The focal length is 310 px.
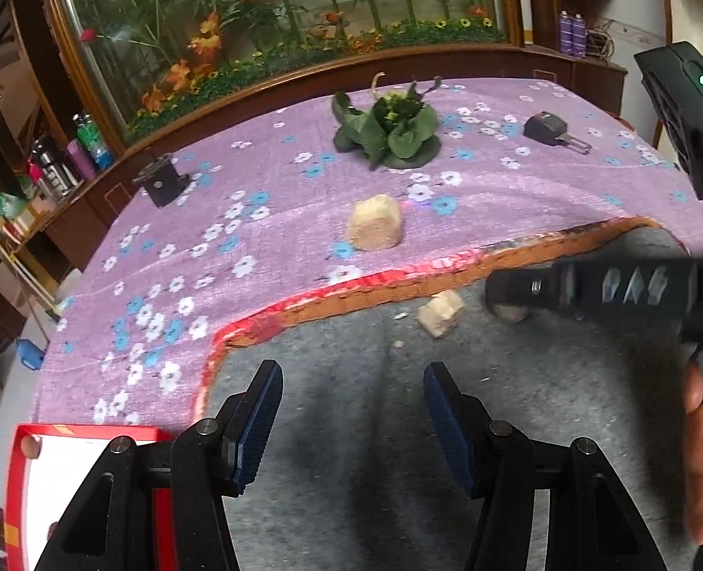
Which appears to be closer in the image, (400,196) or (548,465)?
(548,465)

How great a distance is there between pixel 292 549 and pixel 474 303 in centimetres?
16.7

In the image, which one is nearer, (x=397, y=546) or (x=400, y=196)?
(x=397, y=546)

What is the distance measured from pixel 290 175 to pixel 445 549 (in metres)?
0.362

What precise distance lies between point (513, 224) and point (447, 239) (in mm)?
55

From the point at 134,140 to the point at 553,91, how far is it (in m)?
1.506

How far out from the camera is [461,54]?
3.071 feet

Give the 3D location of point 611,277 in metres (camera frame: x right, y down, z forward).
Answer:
(0.073, -0.003, 0.065)

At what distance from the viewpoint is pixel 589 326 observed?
0.145 meters

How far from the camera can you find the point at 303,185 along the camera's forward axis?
1.036ft

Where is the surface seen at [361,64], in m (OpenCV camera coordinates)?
(0.039, -0.838, 0.959)

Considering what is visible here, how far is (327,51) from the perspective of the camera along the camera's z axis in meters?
0.955

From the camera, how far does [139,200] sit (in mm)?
440

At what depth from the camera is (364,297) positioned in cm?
18.8

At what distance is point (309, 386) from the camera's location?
16.2 cm

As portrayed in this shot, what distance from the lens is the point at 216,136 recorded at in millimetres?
537

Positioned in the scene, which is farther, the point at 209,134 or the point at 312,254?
the point at 209,134

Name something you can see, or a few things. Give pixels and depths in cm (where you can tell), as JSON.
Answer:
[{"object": "red-rimmed white tray", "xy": [54, 474]}, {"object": "green leafy plant", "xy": [388, 130], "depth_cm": 30.4}, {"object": "black cylinder", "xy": [162, 185], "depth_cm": 37.6}, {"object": "grey mat", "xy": [356, 494], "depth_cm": 12.2}]
